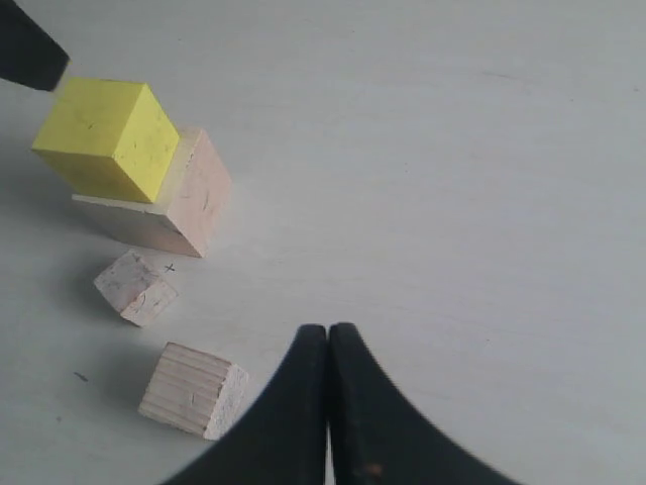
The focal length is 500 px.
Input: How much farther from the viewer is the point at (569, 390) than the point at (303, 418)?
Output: 27.2 centimetres
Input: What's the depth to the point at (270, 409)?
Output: 8.0 centimetres
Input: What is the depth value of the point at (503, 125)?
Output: 45.1 centimetres
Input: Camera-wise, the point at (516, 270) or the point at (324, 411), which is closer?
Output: the point at (324, 411)
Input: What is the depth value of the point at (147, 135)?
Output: 34.2 centimetres
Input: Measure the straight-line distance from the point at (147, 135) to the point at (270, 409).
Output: 29.8 centimetres
